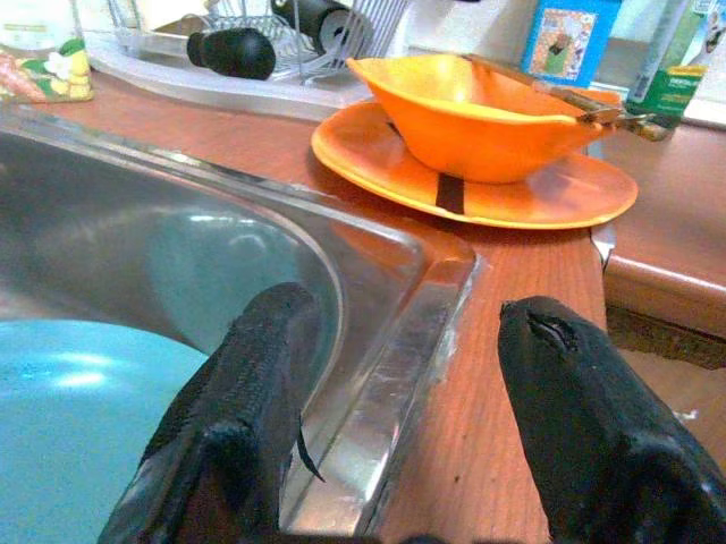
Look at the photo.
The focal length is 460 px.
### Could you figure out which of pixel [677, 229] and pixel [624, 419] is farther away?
pixel [677, 229]

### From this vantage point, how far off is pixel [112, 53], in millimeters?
455

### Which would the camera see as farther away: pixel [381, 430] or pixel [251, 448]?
pixel [381, 430]

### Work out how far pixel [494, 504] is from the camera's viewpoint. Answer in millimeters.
127

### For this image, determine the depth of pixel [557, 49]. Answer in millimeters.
608

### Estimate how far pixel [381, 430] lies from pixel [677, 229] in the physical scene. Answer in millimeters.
290

